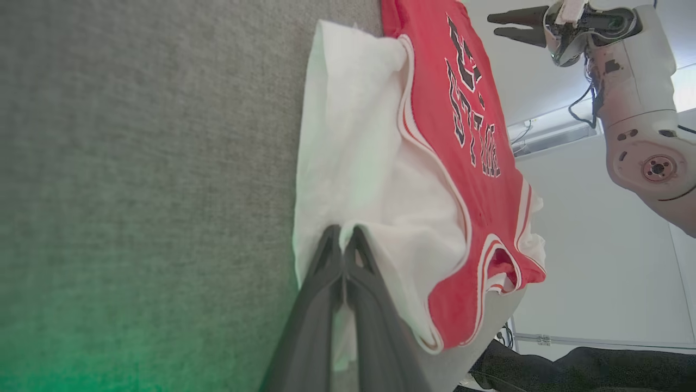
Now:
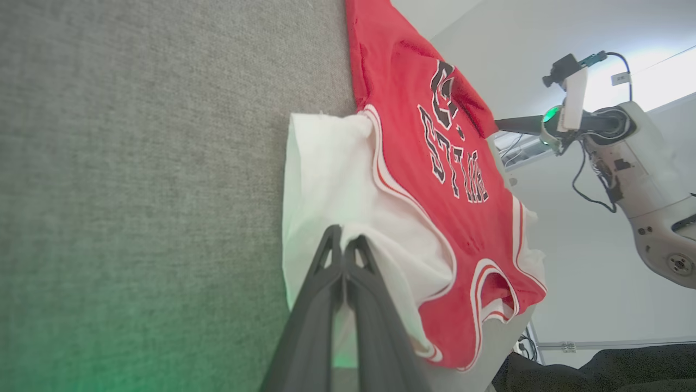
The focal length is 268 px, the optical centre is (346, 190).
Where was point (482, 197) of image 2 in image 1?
[494, 172]
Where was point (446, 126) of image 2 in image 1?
[470, 89]
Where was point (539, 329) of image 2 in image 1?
[518, 322]
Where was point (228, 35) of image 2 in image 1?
out of view
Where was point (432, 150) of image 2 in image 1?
[455, 110]
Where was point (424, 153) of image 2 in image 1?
[448, 110]
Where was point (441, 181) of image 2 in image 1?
[461, 144]
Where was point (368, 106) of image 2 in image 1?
[404, 36]
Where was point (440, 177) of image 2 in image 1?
[460, 140]
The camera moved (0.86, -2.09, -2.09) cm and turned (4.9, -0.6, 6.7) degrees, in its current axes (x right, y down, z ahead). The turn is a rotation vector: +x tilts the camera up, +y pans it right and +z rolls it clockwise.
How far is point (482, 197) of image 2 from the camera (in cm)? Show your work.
Match in image 1: (494, 172)
Lens distortion: small
Without the rotation = (494, 172) rotated by (-4.9, 0.6, -6.7) degrees = (495, 178)
Disparity in y = 178 - 197 = -19 px
Pixels from centre = 178 - 190 = -12 px
Depth = (focal length * move down - pixels from centre * move ahead) / disparity = (268 * (-2.09) - (-12) * (-2.09)) / (-19) = (-560.12 - 25.08) / (-19) = -585.2 / (-19) = 30.8 cm
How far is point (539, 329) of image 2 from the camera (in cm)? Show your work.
Match in image 1: (518, 322)
Lens distortion: small
Without the rotation = (518, 322) rotated by (-4.9, 0.6, -6.7) degrees = (546, 330)
Disparity in x = 546 - 539 = 7 px, too small to triangulate
Depth ~ 135.9 cm
